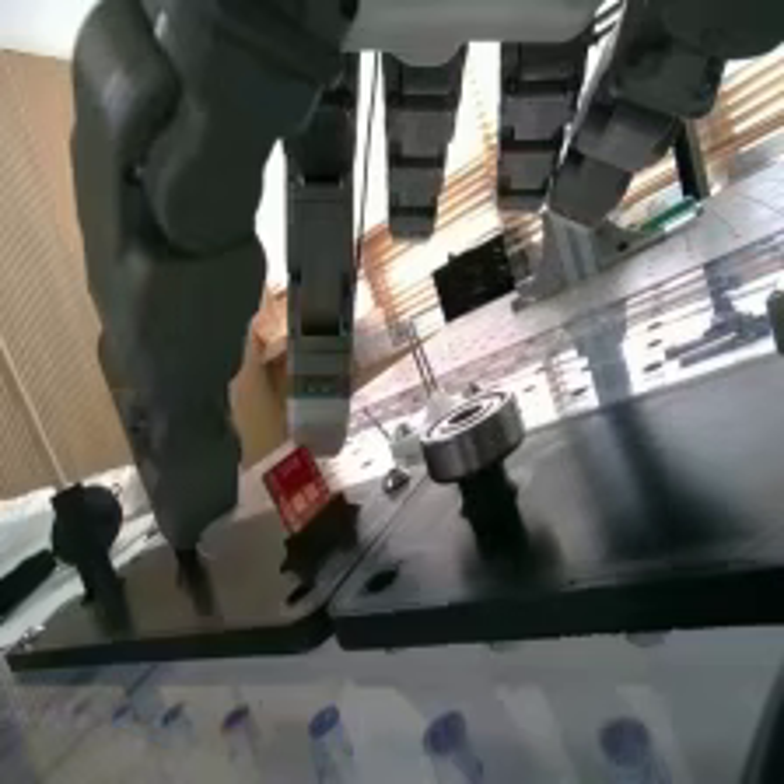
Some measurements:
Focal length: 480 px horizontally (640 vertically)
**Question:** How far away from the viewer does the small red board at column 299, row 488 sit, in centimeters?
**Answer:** 14.5 centimeters.

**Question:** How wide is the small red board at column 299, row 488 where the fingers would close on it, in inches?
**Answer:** 0.7 inches.

